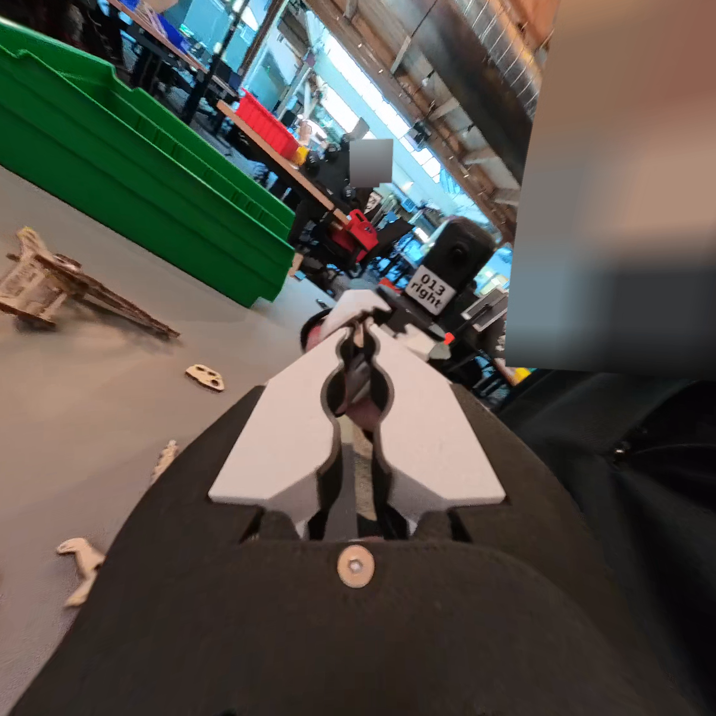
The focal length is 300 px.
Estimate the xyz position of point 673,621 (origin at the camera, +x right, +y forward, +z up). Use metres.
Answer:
(0.135, 0.128, -0.113)

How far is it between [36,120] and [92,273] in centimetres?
13.7

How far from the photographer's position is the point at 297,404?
87mm

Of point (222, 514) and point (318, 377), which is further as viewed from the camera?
point (318, 377)

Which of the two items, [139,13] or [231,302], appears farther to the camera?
[139,13]

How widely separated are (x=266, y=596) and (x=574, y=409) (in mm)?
250

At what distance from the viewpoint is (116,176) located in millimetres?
285

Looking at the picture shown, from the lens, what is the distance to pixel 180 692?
38mm

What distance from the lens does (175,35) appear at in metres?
2.678

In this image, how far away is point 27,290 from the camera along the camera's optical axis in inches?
6.95

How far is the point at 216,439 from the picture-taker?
7.6 cm

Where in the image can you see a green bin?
[155,186]

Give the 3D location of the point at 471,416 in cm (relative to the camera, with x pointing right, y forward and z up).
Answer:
(3.2, 8.3, -1.6)

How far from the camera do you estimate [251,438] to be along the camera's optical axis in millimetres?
77

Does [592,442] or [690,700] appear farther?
[592,442]

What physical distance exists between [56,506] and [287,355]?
10.05 inches

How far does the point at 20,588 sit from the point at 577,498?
0.888 ft

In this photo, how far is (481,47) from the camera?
3.066 metres
